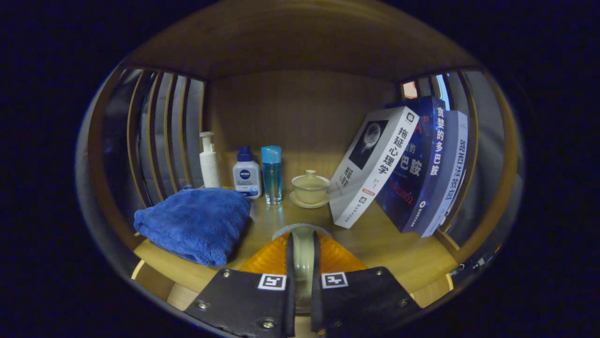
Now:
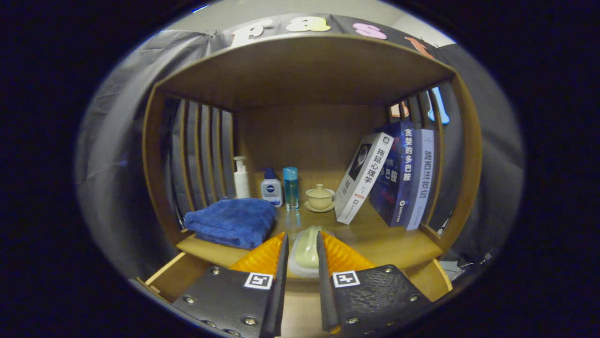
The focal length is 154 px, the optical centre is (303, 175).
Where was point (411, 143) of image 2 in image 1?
[443, 126]
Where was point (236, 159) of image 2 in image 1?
[202, 136]
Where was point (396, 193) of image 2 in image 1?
[417, 191]
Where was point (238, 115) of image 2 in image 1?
[212, 82]
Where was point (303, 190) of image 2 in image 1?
[289, 177]
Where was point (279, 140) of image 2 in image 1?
[259, 111]
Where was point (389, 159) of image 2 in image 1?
[411, 144]
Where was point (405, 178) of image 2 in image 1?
[432, 172]
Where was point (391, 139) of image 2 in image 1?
[416, 117]
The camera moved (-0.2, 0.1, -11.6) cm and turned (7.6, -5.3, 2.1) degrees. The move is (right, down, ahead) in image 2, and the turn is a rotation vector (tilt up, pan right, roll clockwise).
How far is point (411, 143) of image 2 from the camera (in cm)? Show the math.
Same point in image 1: (443, 126)
Lens distortion: too large to triangulate
Depth by eye ≈ 25.2 cm
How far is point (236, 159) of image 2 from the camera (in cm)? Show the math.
Same point in image 1: (202, 136)
Lens distortion: too large to triangulate
Depth by eye ≈ 42.0 cm
